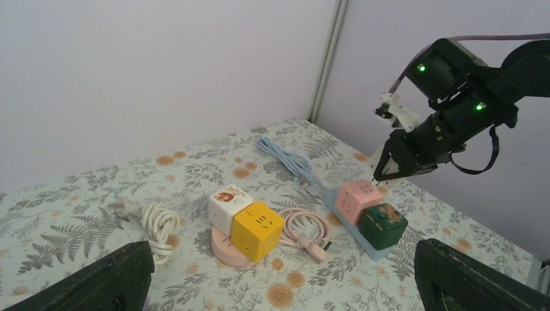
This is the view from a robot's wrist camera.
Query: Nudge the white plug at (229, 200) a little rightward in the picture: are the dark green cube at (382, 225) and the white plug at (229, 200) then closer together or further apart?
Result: closer together
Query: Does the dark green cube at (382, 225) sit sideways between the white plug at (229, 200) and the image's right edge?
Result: yes
